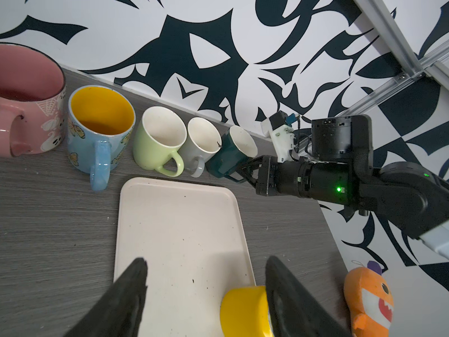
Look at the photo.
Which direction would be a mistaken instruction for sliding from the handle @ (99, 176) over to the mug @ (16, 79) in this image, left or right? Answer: right
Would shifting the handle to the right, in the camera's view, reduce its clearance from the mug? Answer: no
